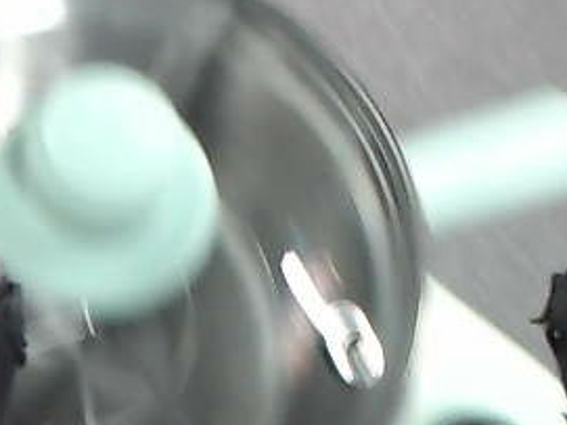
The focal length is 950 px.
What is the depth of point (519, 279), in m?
0.40
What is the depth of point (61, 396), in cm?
19.9
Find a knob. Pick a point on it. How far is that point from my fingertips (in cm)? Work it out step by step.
Where the fingertips would meet: pixel (295, 304), depth ~ 12.3 cm
Knob: pixel (99, 189), depth ~ 18.2 cm
Forward = object depth - fingertip depth = 18.2 - 12.3 = 5.9 cm
Right of the fingertips ~ -3.7 cm
Down from the fingertips ~ -0.8 cm
Straight-line distance = sqrt(forward**2 + right**2 + down**2) = sqrt(5.9**2 + (-3.7)**2 + (-0.8)**2) = 7.0 cm
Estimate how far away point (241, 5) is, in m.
0.26
